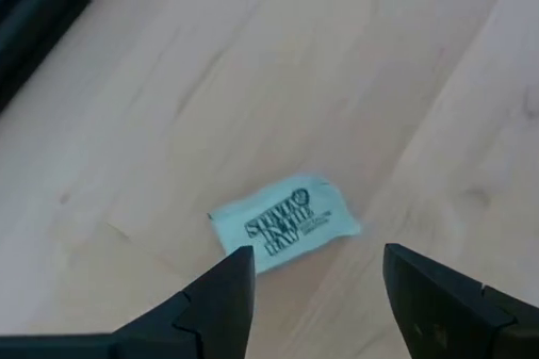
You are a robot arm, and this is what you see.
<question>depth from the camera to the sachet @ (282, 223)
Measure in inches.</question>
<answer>Around 5.7 in</answer>
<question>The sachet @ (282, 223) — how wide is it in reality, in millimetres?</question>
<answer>Around 32 mm</answer>
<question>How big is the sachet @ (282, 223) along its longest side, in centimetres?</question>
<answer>Around 5.5 cm</answer>
